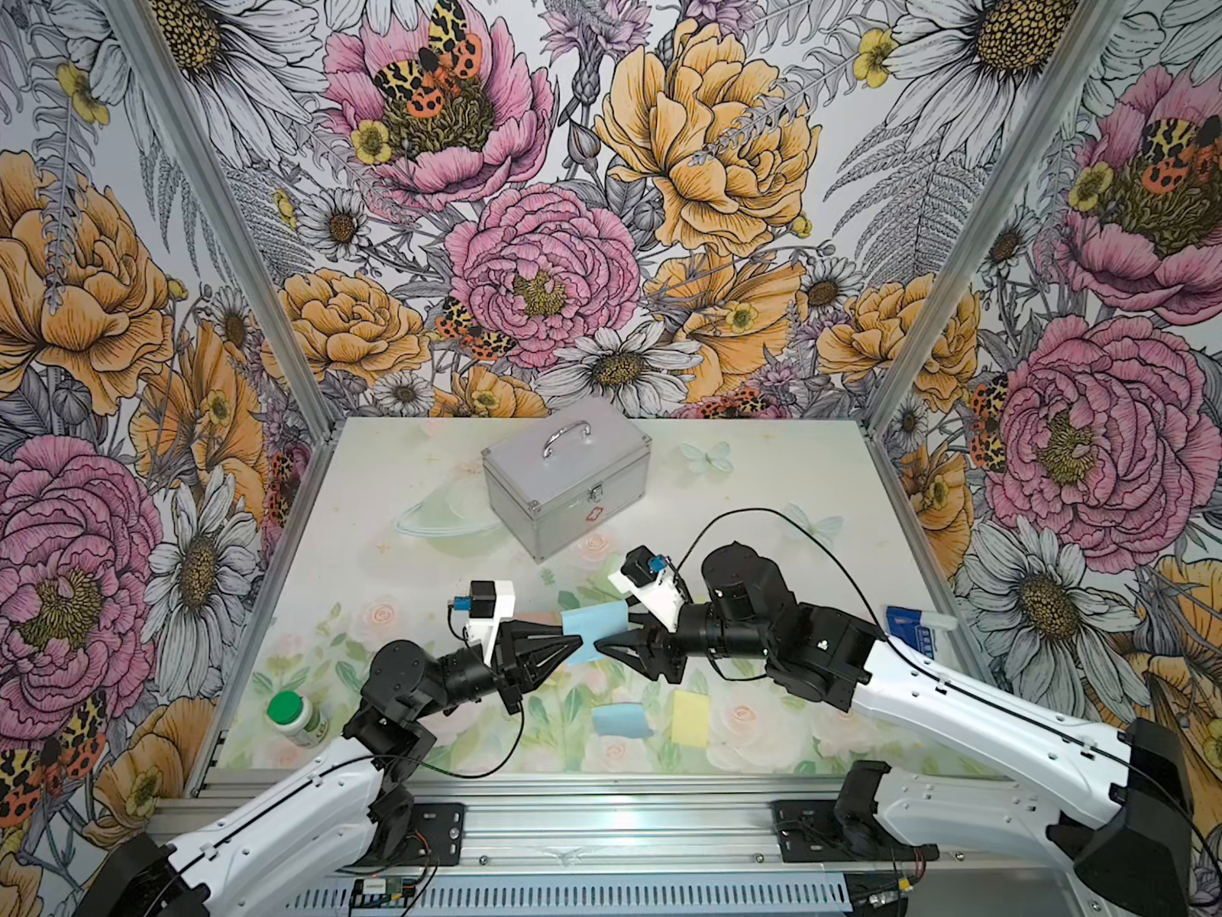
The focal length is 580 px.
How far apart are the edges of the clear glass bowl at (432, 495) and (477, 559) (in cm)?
16.4
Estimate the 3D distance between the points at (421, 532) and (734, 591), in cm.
68.3
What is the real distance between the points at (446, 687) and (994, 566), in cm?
87.5
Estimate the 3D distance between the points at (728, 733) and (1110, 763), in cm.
48.3
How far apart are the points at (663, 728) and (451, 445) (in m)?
0.686
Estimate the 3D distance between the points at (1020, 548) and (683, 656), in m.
0.611
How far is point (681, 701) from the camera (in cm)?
87.1
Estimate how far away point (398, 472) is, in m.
1.160
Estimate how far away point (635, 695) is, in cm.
87.4
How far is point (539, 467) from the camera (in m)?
0.969
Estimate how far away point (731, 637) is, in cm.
59.2
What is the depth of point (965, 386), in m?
1.002
